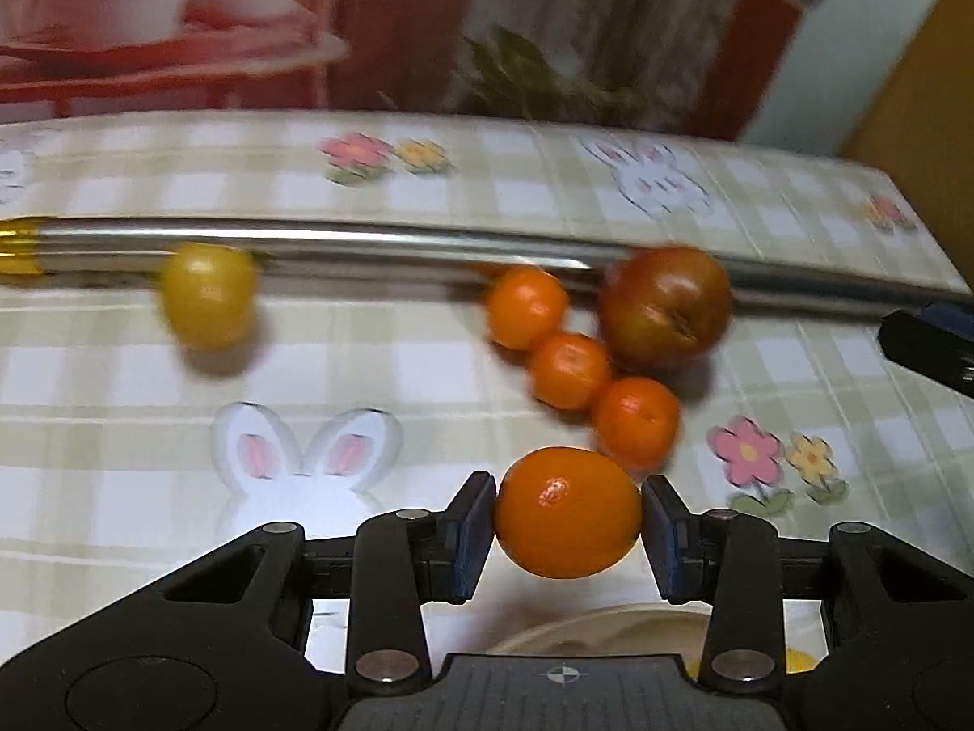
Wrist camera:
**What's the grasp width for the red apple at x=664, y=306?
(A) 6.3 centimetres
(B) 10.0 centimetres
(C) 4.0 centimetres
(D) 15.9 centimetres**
A

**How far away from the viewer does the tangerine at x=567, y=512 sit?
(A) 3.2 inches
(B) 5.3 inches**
B

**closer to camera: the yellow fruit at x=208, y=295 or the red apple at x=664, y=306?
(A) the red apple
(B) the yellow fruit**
B

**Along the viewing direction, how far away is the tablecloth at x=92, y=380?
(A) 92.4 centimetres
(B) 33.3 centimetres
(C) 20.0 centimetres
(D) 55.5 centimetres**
C

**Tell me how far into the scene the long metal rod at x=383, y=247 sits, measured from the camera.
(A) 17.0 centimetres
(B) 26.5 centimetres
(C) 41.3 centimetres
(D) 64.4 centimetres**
B

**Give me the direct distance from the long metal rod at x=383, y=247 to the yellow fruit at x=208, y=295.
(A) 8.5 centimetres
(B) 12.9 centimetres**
A

